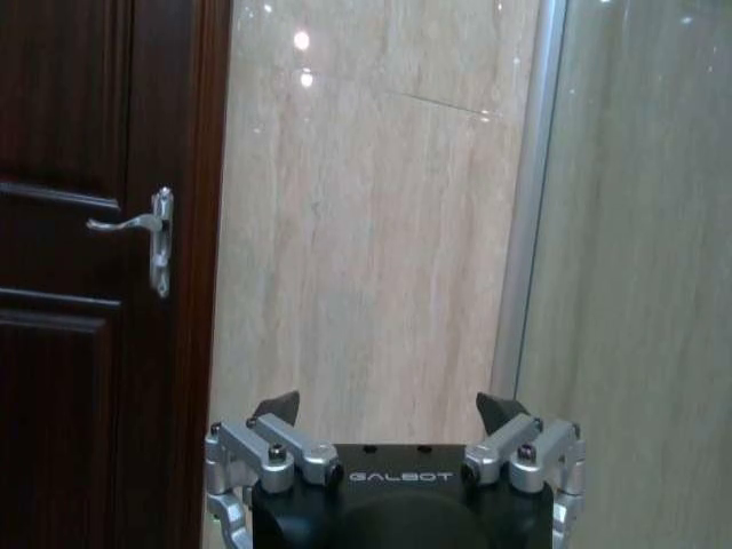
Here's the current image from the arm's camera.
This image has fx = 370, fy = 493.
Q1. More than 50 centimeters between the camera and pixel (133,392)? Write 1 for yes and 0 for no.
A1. 1

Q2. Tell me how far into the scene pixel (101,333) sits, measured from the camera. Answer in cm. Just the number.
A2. 67.3

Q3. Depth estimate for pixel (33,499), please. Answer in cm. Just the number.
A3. 68.5

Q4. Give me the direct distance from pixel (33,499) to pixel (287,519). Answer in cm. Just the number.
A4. 87.2

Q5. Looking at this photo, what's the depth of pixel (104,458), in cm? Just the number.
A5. 69.6

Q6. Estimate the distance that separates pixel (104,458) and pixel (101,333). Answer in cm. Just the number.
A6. 18.5

